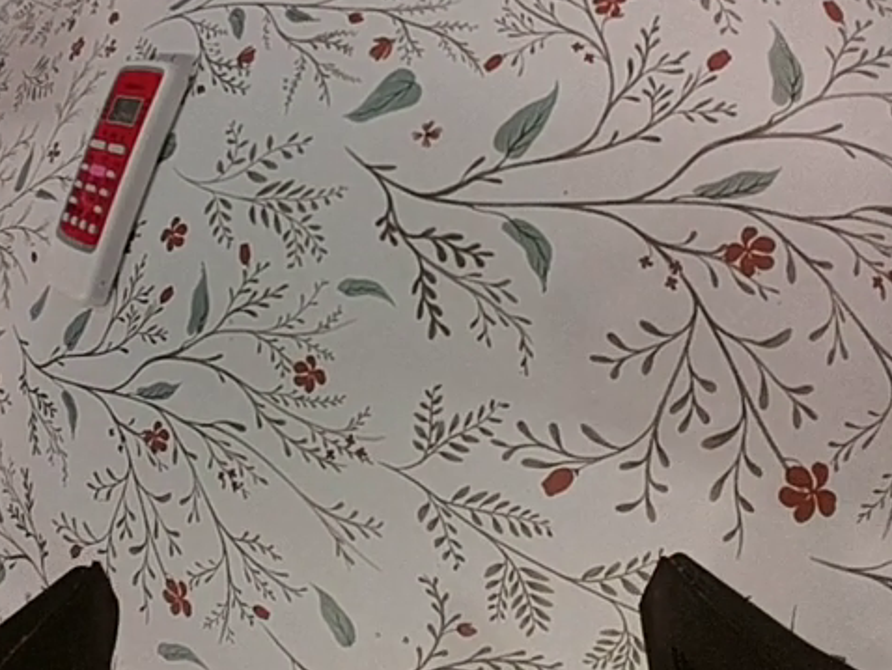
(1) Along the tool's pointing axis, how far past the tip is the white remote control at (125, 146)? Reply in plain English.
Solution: Approx. 0.241 m.
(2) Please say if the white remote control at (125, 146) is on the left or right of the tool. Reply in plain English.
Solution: My answer: left.
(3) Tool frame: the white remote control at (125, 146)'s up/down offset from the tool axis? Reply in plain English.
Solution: Jog 0.021 m up.
